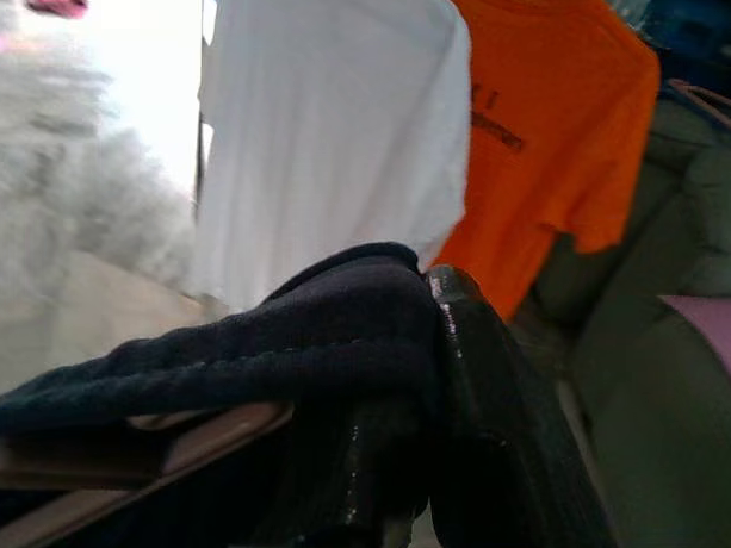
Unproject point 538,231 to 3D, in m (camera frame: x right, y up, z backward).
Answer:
(0.254, 0.062, -0.705)

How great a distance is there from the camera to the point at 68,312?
37.71 inches

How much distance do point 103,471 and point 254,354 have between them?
0.114ft

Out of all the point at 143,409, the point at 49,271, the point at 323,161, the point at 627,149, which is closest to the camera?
the point at 143,409

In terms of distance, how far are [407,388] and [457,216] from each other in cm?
56.0

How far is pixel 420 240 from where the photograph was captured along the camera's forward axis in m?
0.631

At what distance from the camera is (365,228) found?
68.5 cm

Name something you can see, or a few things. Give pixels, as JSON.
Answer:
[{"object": "hanger", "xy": [130, 449]}]

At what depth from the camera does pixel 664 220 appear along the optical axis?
0.847 meters

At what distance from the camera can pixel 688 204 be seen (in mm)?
807

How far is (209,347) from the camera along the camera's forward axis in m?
0.073

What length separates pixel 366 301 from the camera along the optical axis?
68mm

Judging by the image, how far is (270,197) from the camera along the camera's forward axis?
0.766 meters

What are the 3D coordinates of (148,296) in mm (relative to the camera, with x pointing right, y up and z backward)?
(-459, -47, -1020)

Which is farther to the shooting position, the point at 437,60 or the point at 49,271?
the point at 49,271

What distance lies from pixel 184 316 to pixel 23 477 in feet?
3.205

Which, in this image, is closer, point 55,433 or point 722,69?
point 55,433

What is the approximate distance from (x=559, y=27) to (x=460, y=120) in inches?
5.78
